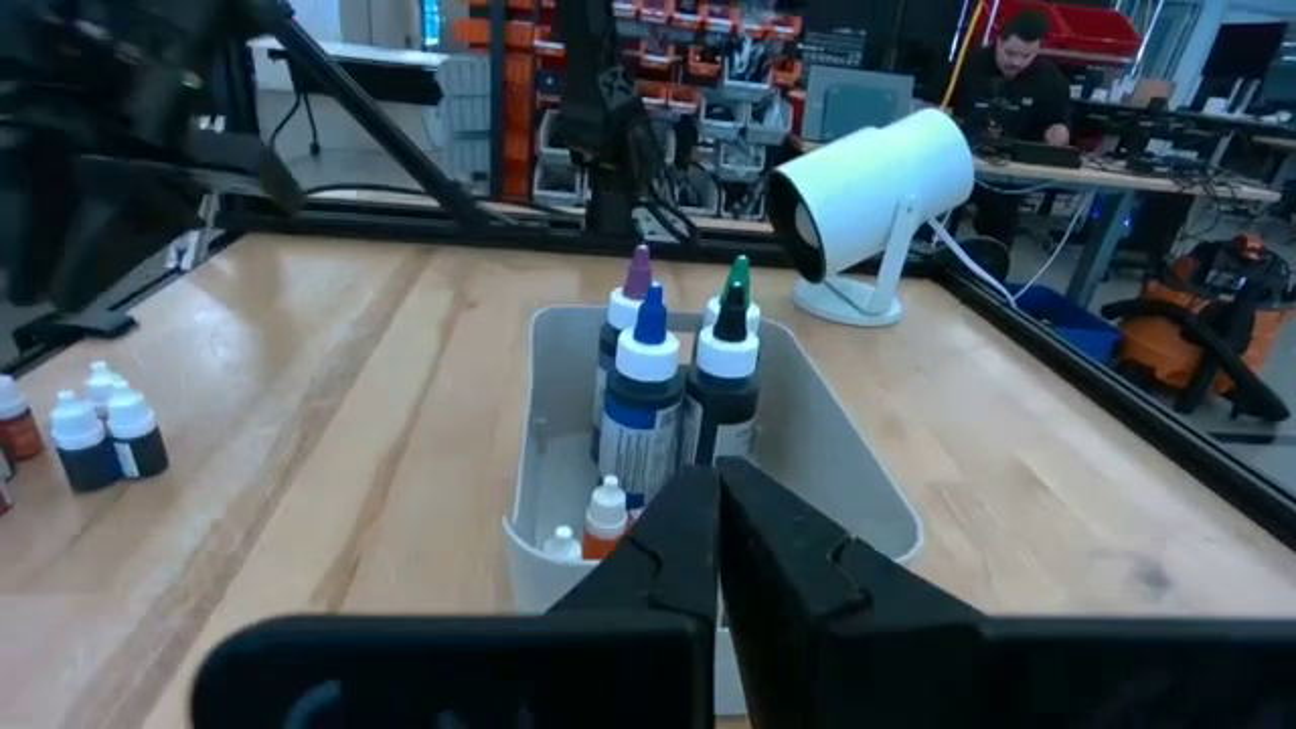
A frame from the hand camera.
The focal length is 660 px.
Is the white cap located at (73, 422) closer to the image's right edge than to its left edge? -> No.
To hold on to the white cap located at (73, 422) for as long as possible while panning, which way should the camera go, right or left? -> Left.
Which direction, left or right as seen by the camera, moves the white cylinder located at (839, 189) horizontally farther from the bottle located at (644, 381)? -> Right.
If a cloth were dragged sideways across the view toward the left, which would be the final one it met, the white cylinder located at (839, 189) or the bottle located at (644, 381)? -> The bottle.
